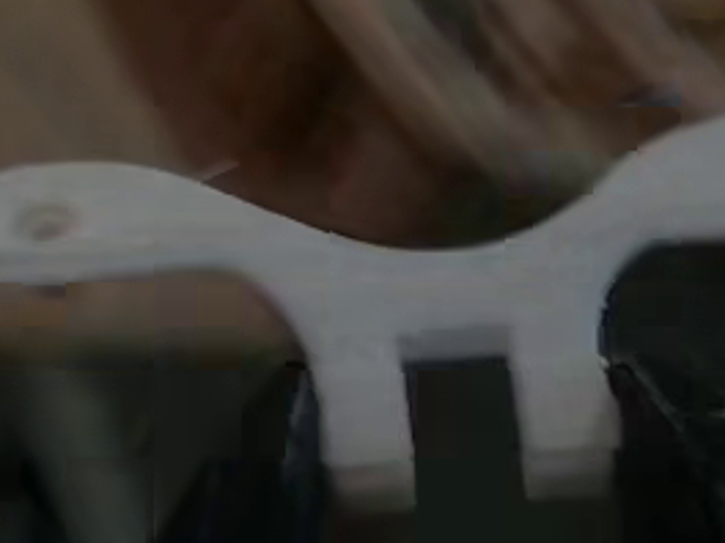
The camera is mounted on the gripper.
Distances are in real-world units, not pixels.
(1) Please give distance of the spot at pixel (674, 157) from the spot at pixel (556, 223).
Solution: 1.6 cm
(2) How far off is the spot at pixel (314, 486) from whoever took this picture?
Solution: 9.7 cm
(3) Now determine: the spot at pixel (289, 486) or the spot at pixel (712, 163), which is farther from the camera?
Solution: the spot at pixel (712, 163)
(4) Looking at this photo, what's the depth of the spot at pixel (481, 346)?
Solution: 11.3 cm
